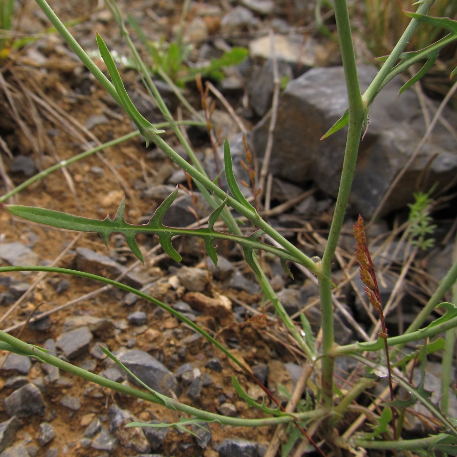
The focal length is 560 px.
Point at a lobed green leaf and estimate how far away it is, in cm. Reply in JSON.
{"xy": [148, 229], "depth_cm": 18.7}
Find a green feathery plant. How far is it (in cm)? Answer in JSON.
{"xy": [422, 220], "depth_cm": 27.7}
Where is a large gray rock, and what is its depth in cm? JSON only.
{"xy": [377, 145], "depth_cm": 31.8}
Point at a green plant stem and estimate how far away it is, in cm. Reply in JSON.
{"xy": [456, 302], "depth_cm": 24.1}
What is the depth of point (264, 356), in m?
0.248
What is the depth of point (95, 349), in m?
0.237
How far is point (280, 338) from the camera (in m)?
0.250
